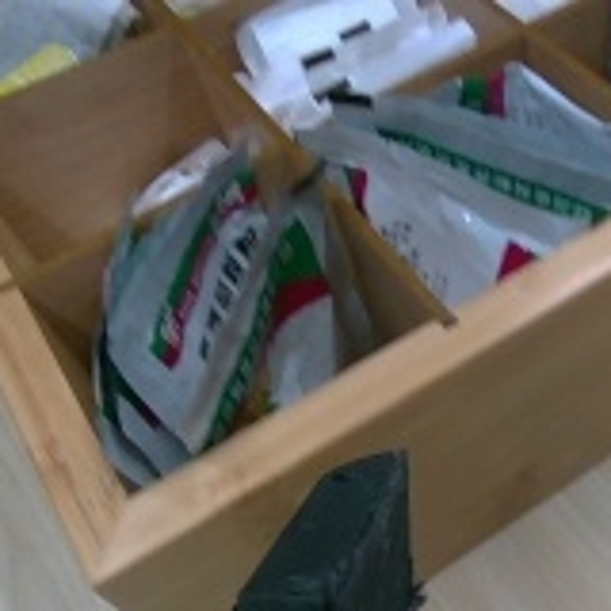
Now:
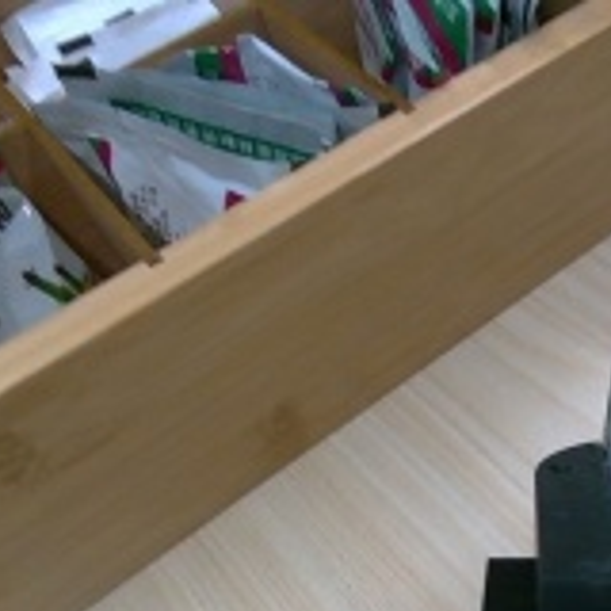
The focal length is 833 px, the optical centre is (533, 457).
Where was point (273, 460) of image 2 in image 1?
[499, 520]
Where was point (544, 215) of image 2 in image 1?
out of view
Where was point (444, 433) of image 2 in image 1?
out of view
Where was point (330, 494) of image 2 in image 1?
[556, 562]
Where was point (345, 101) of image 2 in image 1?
out of view
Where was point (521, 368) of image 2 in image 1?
out of view
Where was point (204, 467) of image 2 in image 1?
[440, 529]
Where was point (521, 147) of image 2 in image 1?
out of view
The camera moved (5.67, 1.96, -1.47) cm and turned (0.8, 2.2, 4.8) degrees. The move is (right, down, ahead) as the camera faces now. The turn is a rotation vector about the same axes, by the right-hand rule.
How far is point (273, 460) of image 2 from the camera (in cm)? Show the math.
In image 1: (499, 520)
Lens distortion: small
Corrected for the turn = (499, 520) rotated by (-0.8, -2.2, -4.8) degrees = (473, 536)
Shift in x = 473 - 273 = 200 px
Pixels from centre = 473 - 533 = -60 px
Depth = (focal length × move right - pixels from centre × move ahead) / shift = (833 × 5.67 - (-60) × (-1.47)) / 200 = (4723.11 - 88.2) / 200 = 4634.91 / 200 = 23.2 cm
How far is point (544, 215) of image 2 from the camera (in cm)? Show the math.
In image 1: out of view, so can't triangulate
Depth by eye ≈ 24.5 cm
